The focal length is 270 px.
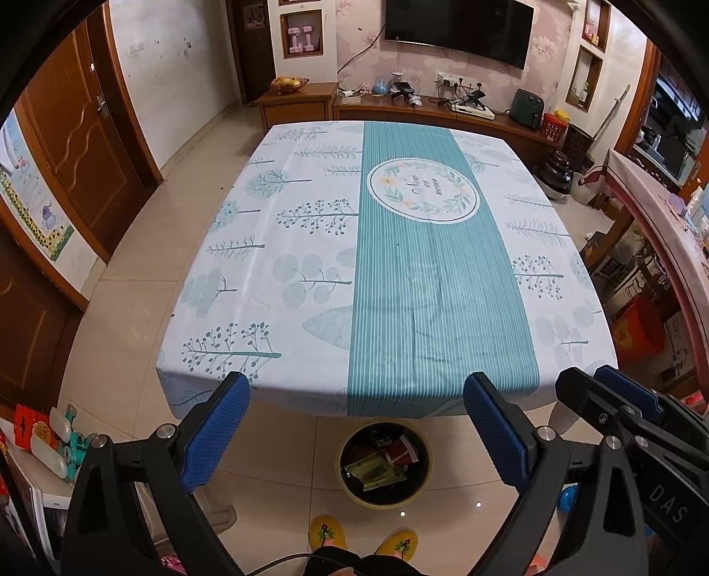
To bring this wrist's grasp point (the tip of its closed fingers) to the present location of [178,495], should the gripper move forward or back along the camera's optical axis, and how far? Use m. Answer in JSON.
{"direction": "back", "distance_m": 0.085}

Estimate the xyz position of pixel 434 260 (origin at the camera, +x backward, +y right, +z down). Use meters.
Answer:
(-0.354, 0.109, -0.053)

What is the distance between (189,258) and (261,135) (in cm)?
145.9

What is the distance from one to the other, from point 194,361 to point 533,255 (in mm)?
505

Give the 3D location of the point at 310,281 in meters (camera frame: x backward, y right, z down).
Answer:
(-0.337, -0.053, -0.023)

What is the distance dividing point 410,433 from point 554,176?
78.58 inches

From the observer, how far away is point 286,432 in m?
0.825

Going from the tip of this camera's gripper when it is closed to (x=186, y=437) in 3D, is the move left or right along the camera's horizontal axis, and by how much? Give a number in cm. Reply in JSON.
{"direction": "left", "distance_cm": 5.3}

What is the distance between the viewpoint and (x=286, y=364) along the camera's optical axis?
280 mm

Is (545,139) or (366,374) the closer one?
(366,374)

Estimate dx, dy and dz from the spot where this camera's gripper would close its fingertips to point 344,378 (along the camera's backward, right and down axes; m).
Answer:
(-0.143, -0.009, 0.046)

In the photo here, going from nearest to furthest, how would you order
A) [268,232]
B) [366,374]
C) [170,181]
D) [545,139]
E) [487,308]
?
[366,374] → [487,308] → [268,232] → [545,139] → [170,181]

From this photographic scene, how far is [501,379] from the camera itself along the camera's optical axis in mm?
267

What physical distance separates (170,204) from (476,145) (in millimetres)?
1898

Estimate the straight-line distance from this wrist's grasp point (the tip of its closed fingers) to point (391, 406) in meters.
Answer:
0.183

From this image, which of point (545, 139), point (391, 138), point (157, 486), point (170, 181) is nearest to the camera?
point (157, 486)

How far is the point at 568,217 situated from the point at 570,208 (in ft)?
0.616

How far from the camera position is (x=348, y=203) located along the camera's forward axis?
0.419m

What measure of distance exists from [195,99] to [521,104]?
2989 millimetres

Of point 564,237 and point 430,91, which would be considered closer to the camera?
point 564,237

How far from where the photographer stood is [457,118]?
145.6cm

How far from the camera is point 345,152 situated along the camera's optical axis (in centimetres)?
51.2

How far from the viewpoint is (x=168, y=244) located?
1.307 meters

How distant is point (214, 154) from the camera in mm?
1883

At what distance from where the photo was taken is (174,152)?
1.854m

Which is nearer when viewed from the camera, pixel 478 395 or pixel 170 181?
pixel 478 395

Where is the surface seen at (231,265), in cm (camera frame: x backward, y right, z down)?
(-35.3, -17.1, -4.9)
